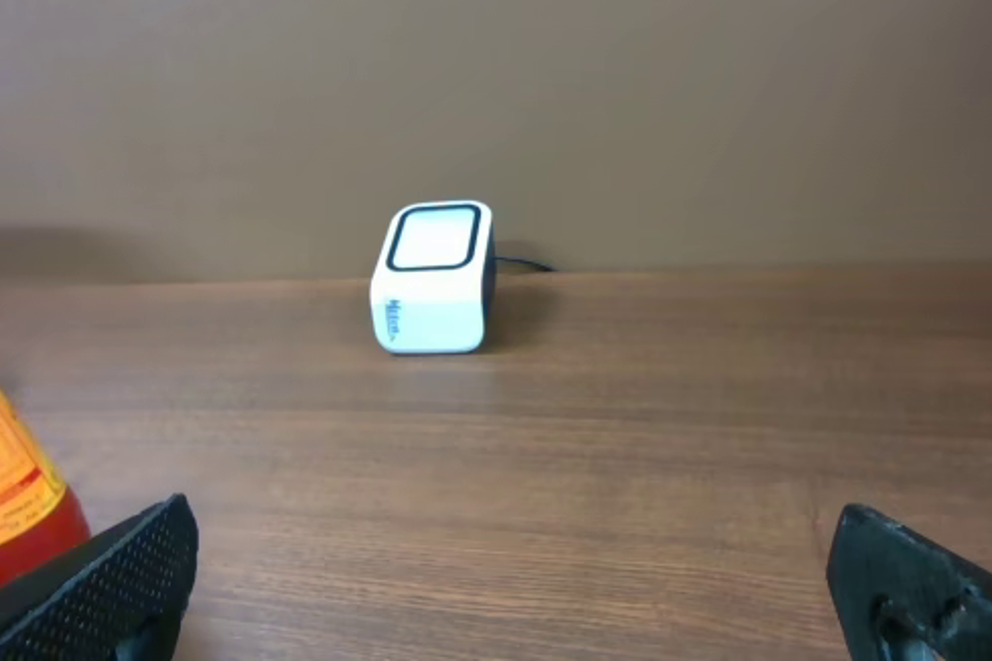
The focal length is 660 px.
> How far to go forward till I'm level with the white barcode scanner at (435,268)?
405mm.
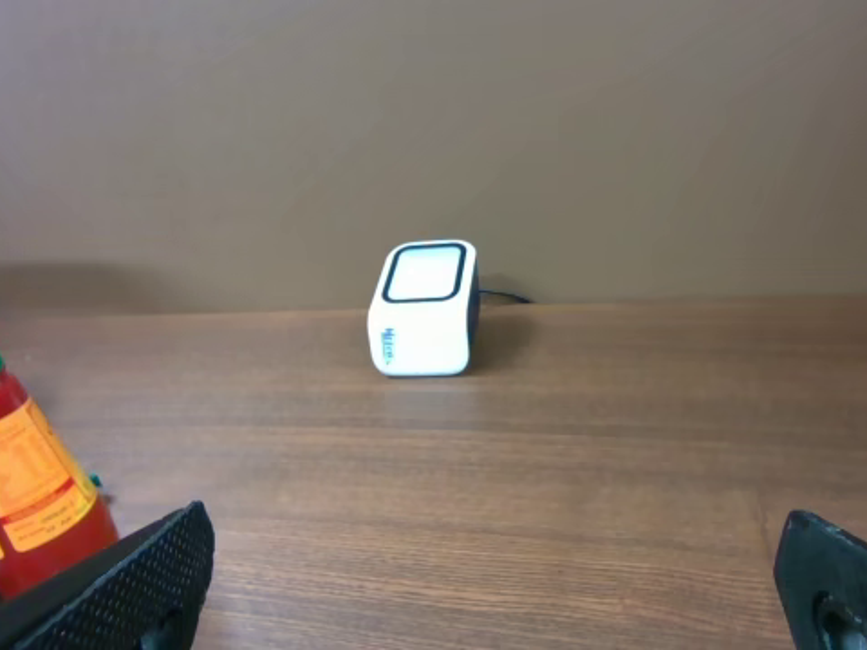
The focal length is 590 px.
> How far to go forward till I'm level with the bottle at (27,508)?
159mm.
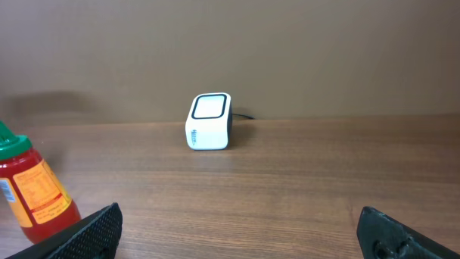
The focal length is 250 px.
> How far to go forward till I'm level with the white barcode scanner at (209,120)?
397mm.
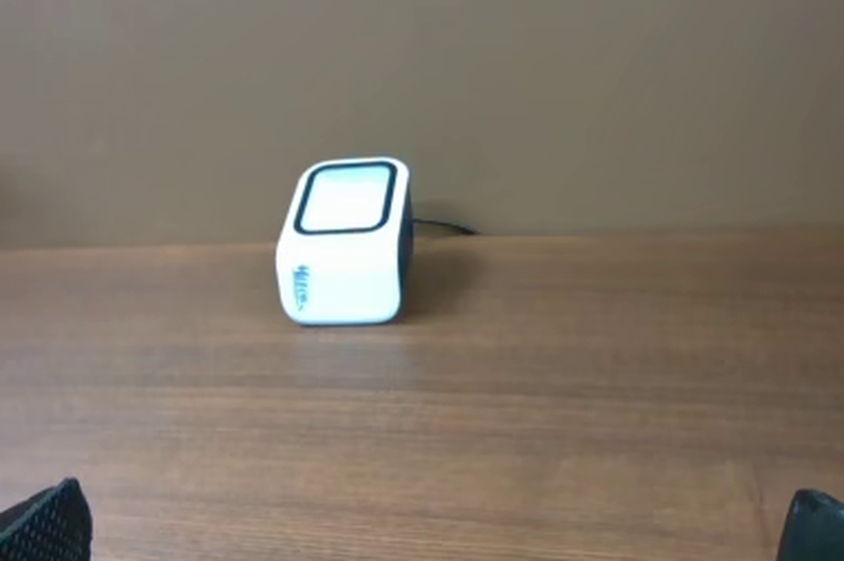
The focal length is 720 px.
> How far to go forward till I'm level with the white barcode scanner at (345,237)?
399mm.
